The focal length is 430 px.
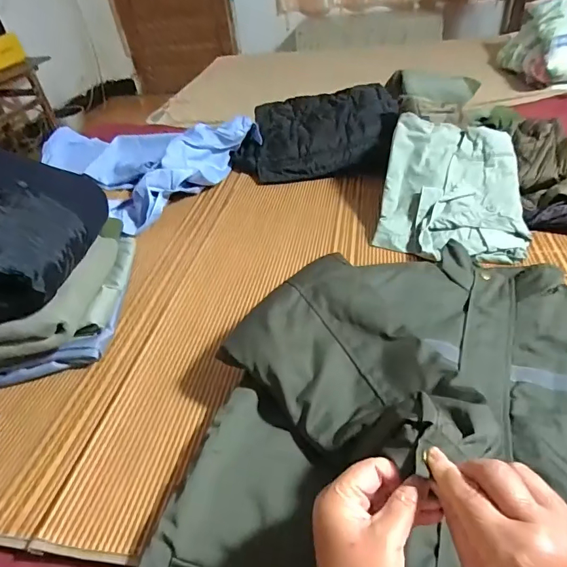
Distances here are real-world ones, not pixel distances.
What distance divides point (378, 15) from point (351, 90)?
5.348ft

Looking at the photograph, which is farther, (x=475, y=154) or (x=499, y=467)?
(x=475, y=154)

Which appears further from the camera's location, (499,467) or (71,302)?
(71,302)

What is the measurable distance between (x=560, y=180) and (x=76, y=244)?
0.860 meters

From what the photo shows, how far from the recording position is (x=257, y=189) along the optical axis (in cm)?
101.6

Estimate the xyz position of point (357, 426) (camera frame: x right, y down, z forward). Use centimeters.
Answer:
(7.5, 14.4, 43.6)

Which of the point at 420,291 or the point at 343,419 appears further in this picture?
the point at 420,291

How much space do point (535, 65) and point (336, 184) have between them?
810mm

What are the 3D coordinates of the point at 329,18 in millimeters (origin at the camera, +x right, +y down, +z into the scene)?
(269, -1549, 2519)

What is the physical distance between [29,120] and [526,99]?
2362mm

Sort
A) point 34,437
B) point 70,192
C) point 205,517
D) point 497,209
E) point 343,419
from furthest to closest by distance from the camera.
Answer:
point 497,209 > point 70,192 > point 34,437 > point 343,419 > point 205,517

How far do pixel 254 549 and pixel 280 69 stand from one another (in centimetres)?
166.3

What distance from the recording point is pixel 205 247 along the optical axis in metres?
0.841

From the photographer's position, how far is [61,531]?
0.438 m

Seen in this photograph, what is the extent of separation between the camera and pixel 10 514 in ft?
1.510

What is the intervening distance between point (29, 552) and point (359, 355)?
395 millimetres

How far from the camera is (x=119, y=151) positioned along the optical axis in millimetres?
1120

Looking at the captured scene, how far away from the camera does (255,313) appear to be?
564mm

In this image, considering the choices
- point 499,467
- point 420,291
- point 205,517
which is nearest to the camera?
point 499,467

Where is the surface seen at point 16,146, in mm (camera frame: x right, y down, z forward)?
(-1431, -732, 2316)

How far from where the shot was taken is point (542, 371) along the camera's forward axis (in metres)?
0.529

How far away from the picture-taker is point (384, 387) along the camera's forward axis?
1.579 ft

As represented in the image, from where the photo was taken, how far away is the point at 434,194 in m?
0.797
